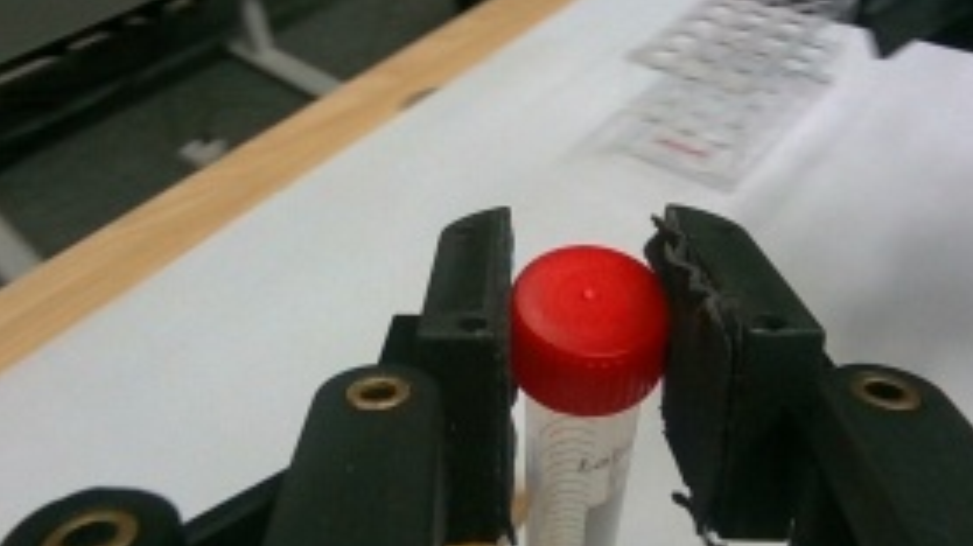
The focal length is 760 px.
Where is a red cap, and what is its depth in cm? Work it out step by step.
Position in the image: (589, 327)
Edges: (589, 246), (589, 414)
Apparent size = 414 - 246 = 168 px
Physical size: about 2.1 cm
Distance from the camera = focal length * physical size / apparent size = 760 * 2.1 / 168 = 9.5 cm
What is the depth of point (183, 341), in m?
0.406
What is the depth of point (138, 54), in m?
1.988
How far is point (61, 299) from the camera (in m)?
0.465
